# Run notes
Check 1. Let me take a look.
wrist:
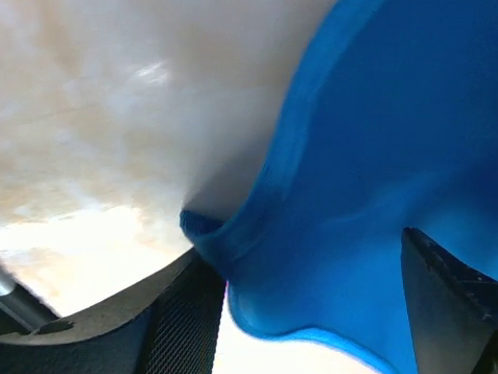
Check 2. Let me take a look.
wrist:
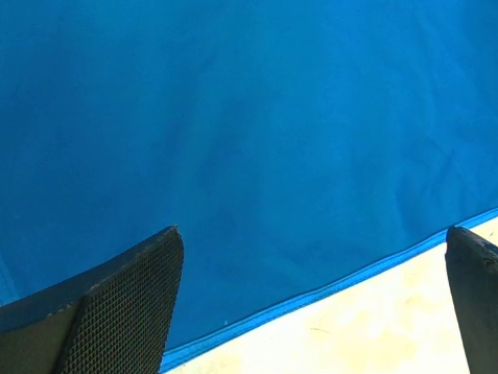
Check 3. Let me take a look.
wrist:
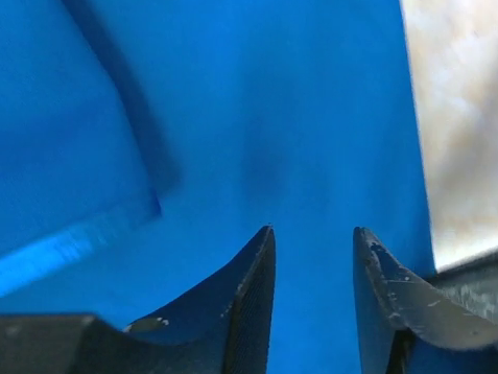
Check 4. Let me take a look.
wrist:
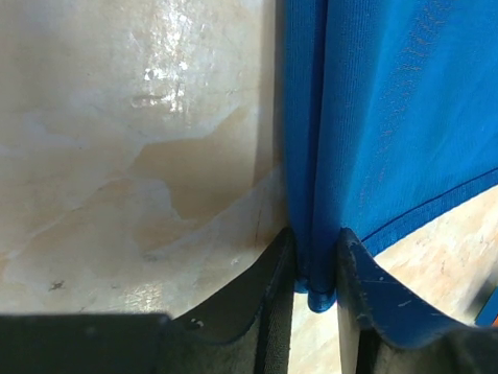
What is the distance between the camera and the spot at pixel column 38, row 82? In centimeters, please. 9.1
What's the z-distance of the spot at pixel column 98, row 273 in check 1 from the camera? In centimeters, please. 17.0
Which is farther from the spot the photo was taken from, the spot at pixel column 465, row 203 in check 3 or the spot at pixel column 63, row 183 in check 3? spot at pixel column 465, row 203 in check 3
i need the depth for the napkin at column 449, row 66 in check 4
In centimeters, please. 15.8
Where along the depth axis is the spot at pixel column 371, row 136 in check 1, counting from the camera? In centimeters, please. 11.5
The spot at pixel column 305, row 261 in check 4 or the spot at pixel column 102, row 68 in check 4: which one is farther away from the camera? spot at pixel column 305, row 261 in check 4
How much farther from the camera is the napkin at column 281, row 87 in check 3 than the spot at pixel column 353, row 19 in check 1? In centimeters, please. 7.2
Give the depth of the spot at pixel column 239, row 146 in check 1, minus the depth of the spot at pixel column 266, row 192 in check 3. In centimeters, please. -5.6
